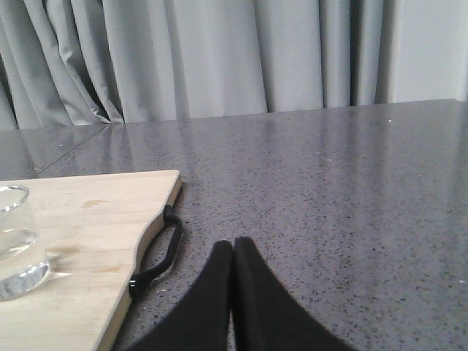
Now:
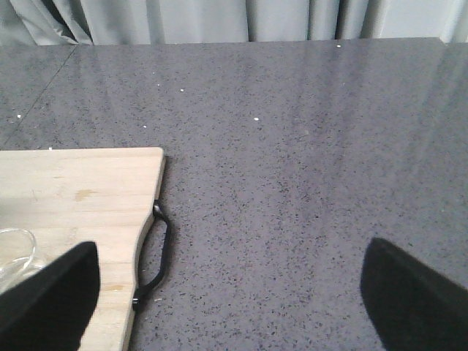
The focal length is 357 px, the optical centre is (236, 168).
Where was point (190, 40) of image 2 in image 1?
[213, 114]
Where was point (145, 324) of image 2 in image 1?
[143, 313]
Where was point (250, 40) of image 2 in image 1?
[268, 111]
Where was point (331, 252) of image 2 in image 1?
[370, 244]
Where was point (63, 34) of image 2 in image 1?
[98, 113]
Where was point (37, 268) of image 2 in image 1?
[27, 257]
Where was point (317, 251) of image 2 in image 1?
[353, 243]
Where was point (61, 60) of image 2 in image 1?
[93, 132]
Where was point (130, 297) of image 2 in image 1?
[127, 276]
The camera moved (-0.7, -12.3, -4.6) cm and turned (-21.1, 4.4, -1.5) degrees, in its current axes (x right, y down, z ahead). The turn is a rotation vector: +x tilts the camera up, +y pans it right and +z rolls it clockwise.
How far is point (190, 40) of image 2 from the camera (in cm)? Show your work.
In image 1: (213, 114)
Lens distortion: small
Without the rotation = (213, 114) rotated by (21.1, -4.4, 1.5) degrees = (183, -38)
Shift in y = -38 - 40 = -78 px
Pixels from centre = -38 - 168 = -206 px
Depth = (focal length * move down - pixels from centre * move ahead) / shift = (357 * (-12.3) - (-206) * (-4.6)) / (-78) = (-4391.1 - 947.6) / (-78) = -5338.7 / (-78) = 68.4 cm
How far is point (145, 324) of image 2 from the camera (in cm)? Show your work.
In image 1: (143, 313)
Lens distortion: small
Without the rotation = (143, 313) rotated by (21.1, -4.4, 1.5) degrees = (119, 173)
Shift in y = 173 - 324 = -151 px
Pixels from centre = 173 - 168 = 5 px
Depth = (focal length * move down - pixels from centre * move ahead) / shift = (357 * (-12.3) - 5 * (-4.6)) / (-151) = (-4391.1 - (-23)) / (-151) = -4368.1 / (-151) = 28.9 cm
